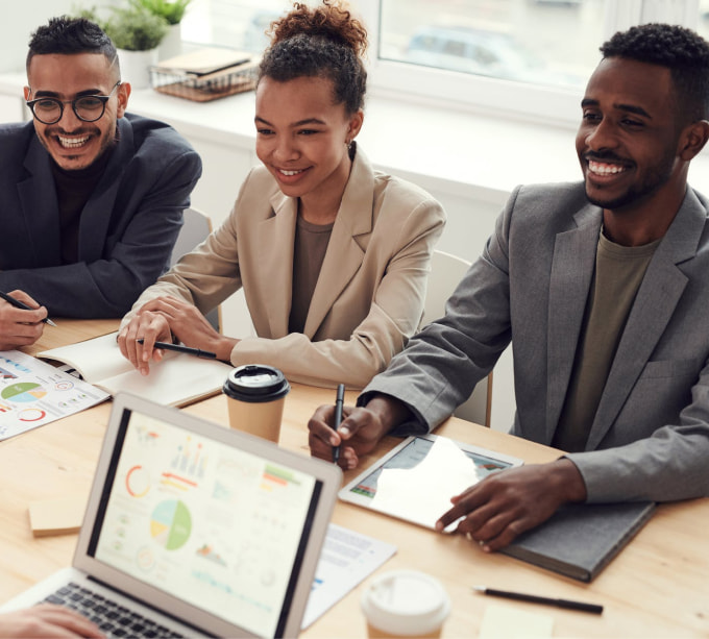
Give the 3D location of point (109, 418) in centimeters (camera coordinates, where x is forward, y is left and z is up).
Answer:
(107, 28, -11)

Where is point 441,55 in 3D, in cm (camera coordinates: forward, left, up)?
(324, -30, 92)

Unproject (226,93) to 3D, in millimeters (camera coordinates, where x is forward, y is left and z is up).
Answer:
(3449, 476, 843)

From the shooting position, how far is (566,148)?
2.89 meters

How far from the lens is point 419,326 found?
2055mm

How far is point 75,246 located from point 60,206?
100mm

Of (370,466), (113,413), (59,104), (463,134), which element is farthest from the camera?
(463,134)

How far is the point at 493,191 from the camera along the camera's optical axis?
2.56 meters

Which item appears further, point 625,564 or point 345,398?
point 345,398

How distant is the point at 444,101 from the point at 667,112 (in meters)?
1.79

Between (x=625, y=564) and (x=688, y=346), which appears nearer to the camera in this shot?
(x=625, y=564)

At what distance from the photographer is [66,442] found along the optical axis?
1.46 m

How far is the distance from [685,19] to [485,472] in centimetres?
187

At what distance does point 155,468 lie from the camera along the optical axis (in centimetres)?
104

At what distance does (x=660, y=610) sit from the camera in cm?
110

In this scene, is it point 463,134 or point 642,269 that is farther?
point 463,134

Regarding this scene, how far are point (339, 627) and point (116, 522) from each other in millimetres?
281

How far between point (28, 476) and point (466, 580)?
662mm

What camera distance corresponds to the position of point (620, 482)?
1303 mm

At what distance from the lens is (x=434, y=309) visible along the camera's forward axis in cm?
204

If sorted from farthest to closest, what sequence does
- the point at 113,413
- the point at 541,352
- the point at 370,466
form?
1. the point at 541,352
2. the point at 370,466
3. the point at 113,413

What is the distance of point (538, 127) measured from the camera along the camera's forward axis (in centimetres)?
311

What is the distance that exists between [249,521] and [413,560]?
307 mm
